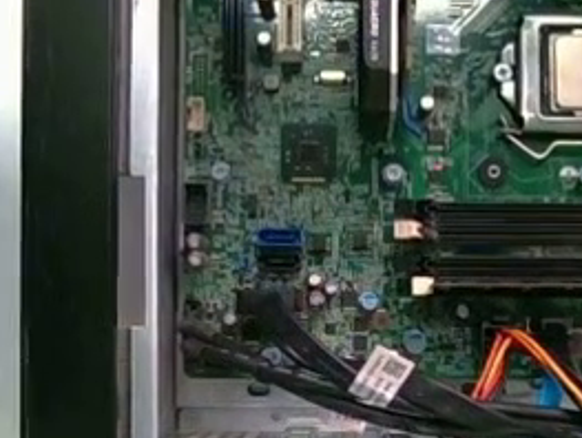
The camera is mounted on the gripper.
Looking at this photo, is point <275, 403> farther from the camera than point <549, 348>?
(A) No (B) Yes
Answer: B
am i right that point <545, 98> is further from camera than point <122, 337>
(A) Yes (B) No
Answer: A
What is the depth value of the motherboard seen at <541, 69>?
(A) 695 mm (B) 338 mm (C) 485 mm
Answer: B
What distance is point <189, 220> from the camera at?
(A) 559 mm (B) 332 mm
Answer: B
